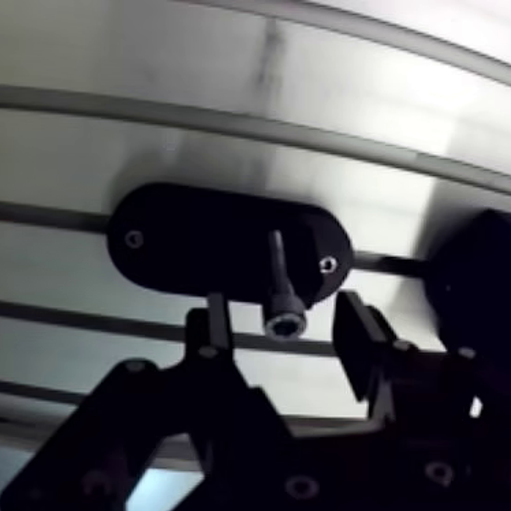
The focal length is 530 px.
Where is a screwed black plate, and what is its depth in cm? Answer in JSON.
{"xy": [186, 231], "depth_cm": 20.9}
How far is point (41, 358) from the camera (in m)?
0.251
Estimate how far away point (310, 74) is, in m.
0.192
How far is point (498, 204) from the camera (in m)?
0.218
